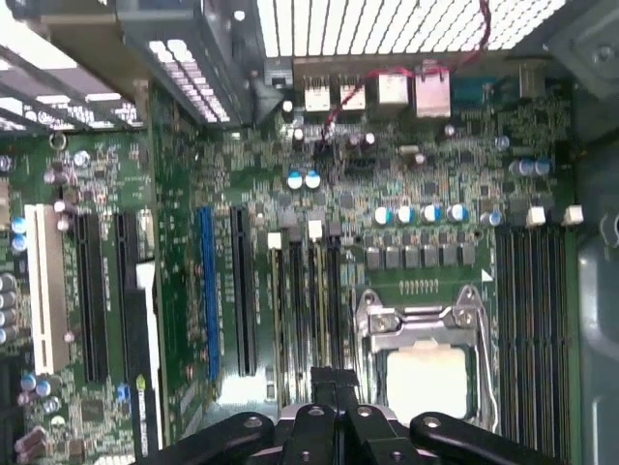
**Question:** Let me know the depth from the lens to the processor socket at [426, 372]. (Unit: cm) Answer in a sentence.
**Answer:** The camera is separated from the processor socket at [426, 372] by 20.4 centimetres.

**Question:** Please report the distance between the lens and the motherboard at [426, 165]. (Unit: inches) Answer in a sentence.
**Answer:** The range from the camera to the motherboard at [426, 165] is 8.1 inches.

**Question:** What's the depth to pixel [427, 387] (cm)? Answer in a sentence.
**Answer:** Along the camera's viewing axis, pixel [427, 387] is 20.4 centimetres out.

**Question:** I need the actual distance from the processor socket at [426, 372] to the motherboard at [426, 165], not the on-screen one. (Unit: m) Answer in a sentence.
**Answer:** In the real scene, the processor socket at [426, 372] and the motherboard at [426, 165] are separated by 0.111 metres, point to point.

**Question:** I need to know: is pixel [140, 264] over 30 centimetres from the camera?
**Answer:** no

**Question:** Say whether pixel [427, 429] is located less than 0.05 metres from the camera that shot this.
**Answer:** no

